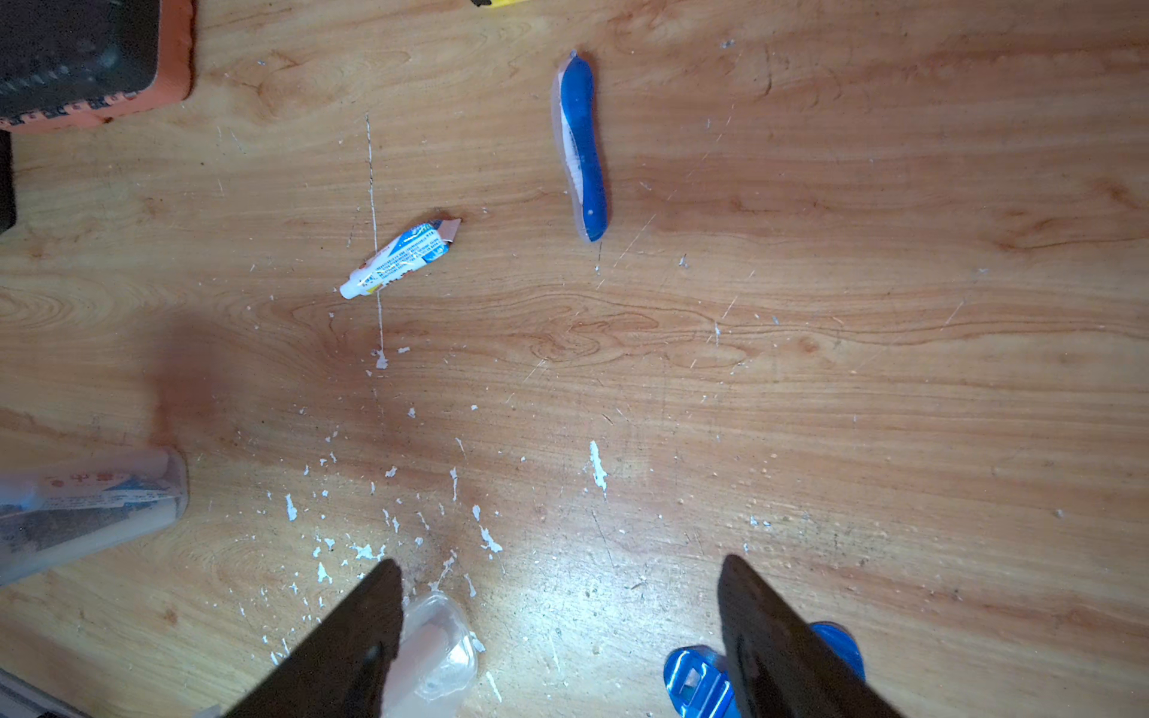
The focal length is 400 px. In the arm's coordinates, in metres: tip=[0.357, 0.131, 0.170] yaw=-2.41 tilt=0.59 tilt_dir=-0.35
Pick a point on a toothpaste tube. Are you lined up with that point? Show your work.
Toothpaste tube: pixel (421, 245)
Going straight down, the gripper lands at: (641, 453)
Gap right in the image ≈ -0.142 m
Gap up in the image ≈ 0.123 m
Image right, in the arm's axes = (cos(yaw), sin(yaw)) = (cos(-2.41), sin(-2.41)) = (-0.744, -0.668)
Image up, in the arm's axes = (-sin(yaw), cos(yaw)) = (0.668, -0.744)
Move = gap right * image right + gap up * image up = -0.142 * (-0.744, -0.668) + 0.123 * (0.668, -0.744) = (0.188, 0.003) m
Target = tip + move = (0.357, 0.131) + (0.188, 0.003) = (0.545, 0.134) m
Length of the move = sqrt(0.188^2 + 0.003^2) = 0.188 m
Lined up (within 0.02 m)? 0.188 >= 0.02, so no
